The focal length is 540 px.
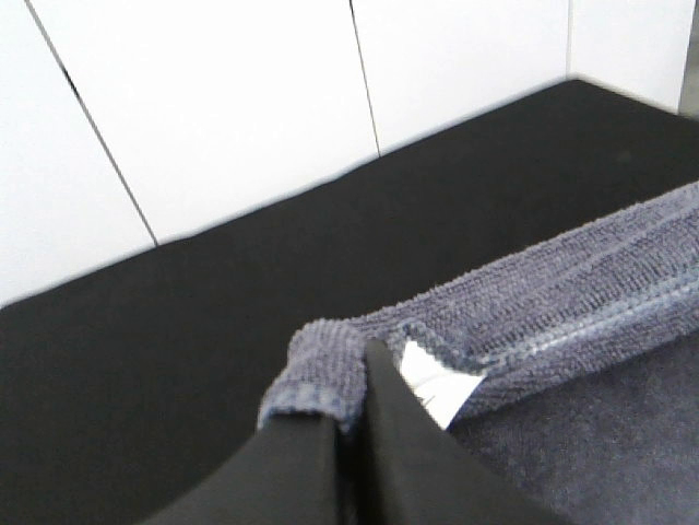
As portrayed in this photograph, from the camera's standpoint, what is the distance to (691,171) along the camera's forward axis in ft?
2.37

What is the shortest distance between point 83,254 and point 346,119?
46.0 centimetres

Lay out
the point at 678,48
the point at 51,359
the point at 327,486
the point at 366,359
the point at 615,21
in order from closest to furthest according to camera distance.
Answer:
the point at 327,486, the point at 366,359, the point at 51,359, the point at 615,21, the point at 678,48

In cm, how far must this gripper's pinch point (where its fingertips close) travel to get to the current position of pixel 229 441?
46.7

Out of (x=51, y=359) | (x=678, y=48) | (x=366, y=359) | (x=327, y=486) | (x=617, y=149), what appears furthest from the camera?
(x=678, y=48)

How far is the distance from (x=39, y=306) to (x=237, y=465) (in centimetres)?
83.9

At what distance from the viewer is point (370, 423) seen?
86 mm

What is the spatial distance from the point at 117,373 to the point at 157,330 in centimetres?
7.0

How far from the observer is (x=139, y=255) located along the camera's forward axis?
0.84 meters

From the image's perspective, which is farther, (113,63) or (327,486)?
(113,63)

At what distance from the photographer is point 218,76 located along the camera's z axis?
2.544 ft

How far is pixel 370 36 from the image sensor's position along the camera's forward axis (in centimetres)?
84.9

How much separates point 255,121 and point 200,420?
1.490ft

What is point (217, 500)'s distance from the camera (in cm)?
6.3

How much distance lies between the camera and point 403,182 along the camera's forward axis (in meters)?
0.85

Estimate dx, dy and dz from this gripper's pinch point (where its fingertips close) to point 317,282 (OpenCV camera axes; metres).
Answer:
(-0.039, 0.026, 0.582)

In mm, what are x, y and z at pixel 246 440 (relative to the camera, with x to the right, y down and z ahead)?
(-100, 199, 537)

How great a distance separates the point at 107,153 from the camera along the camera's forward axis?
761 mm

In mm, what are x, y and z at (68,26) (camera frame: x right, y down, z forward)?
(-342, -260, 667)

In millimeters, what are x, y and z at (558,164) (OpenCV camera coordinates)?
(312, -109, 800)

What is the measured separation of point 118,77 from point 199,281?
0.959ft

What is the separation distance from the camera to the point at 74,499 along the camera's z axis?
526 mm

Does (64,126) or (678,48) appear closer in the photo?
(64,126)

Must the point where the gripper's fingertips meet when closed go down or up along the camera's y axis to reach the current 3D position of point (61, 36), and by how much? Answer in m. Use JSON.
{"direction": "up", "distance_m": 0.280}

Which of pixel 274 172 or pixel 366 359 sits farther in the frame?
pixel 274 172

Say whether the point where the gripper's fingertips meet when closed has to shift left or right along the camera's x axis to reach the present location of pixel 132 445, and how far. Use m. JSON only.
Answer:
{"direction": "left", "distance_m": 0.221}

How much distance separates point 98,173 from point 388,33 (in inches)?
19.10
